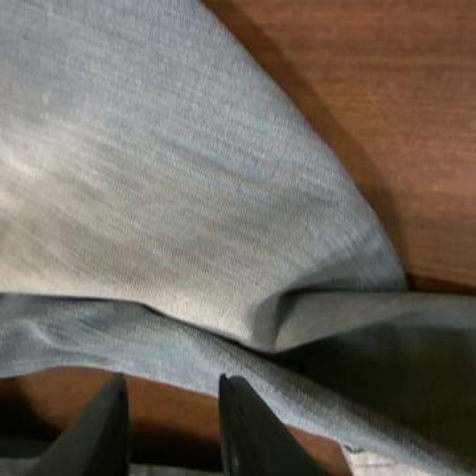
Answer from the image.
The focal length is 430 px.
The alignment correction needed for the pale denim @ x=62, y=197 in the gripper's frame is 5.1 centimetres left and 1.1 centimetres up.
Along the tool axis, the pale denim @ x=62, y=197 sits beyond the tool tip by 9.8 centimetres.
